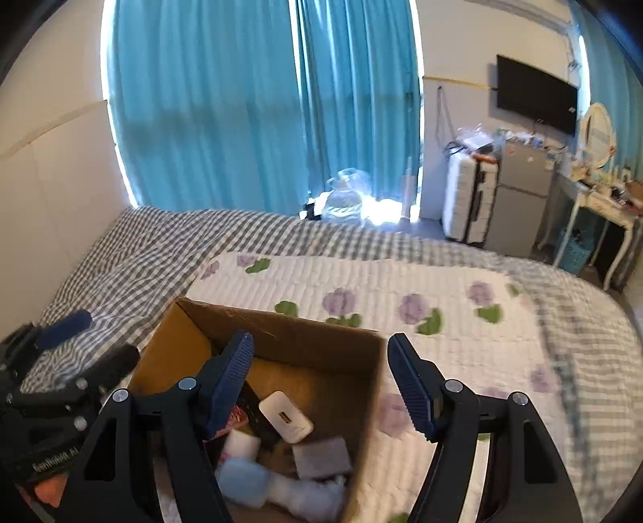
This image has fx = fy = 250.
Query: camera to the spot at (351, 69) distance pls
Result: The estimated depth of the spot at (351, 69) from the camera is 1.43 meters.
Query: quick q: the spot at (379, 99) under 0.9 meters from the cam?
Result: Nope.
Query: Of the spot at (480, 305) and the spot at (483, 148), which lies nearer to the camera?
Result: For the spot at (480, 305) versus the spot at (483, 148), closer to the camera is the spot at (480, 305).
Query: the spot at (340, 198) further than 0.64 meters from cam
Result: Yep.
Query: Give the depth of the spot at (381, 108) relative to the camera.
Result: The range from the camera to the spot at (381, 108) is 1.56 meters.
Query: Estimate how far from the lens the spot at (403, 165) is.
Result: The depth at the spot at (403, 165) is 1.78 meters.
